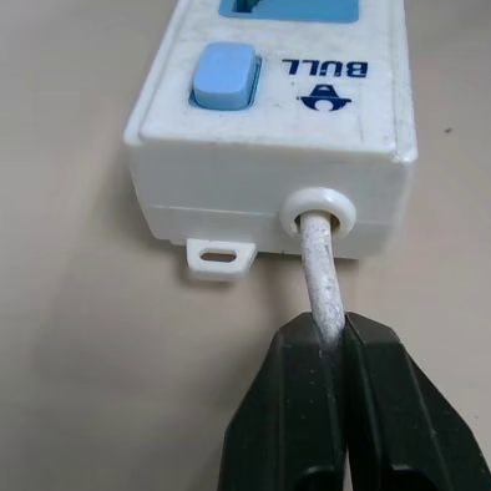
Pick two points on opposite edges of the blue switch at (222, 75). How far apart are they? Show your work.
Physical size: about 1.3 cm
Edge pixels: (196, 72), (255, 80)
Size in the image = sqrt((255 - 196)^2 + (80 - 72)^2) = 60 px
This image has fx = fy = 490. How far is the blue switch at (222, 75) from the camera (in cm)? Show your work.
Depth = focal length * physical size / size in the image = 490 * 1.3 / 60 = 10.6 cm
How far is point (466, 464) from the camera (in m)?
0.062
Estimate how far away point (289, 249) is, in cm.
11.7
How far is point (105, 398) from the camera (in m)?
0.110
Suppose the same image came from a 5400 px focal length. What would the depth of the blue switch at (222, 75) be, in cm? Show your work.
Depth = focal length * physical size / size in the image = 5400 * 1.3 / 60 = 117.0 cm
